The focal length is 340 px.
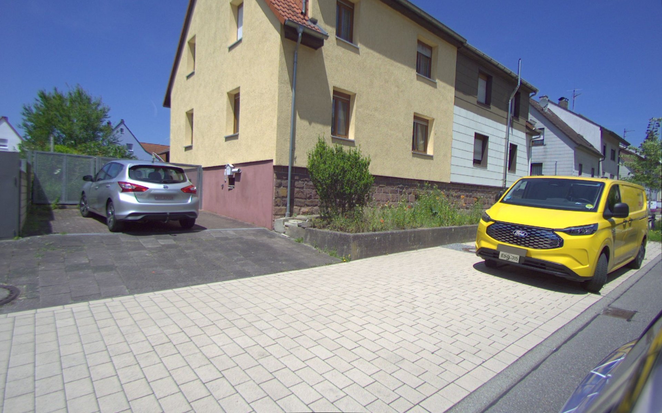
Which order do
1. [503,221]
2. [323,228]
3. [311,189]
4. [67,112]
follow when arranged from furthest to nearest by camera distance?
[67,112]
[311,189]
[323,228]
[503,221]

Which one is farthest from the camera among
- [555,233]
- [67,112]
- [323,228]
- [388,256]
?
[67,112]

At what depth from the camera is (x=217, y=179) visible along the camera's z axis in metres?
11.8

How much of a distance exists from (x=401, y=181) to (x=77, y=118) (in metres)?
23.0

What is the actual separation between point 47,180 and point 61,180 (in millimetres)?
319

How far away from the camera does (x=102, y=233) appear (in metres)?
6.78

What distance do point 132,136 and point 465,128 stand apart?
58569mm

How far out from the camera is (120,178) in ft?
23.7

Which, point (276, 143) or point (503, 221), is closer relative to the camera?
point (503, 221)

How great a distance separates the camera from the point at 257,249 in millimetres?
7142

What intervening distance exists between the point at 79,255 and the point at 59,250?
404mm

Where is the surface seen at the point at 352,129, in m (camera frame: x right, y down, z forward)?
(0.83, -2.21, 10.82)

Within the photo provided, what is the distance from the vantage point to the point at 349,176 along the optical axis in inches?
316

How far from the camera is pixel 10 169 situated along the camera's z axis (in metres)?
5.80

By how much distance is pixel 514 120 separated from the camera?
60.3 ft

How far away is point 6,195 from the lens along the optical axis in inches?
228

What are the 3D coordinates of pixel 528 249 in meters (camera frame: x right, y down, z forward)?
(3.91, 0.88, 6.63)

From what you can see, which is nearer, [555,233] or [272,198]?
[555,233]

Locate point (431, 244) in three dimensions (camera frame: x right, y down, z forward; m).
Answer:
(2.75, 1.06, 8.98)

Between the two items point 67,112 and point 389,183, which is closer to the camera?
point 389,183

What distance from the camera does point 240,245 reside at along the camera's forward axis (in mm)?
7352

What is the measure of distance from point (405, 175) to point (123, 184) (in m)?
8.91

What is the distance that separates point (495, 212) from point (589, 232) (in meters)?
1.46
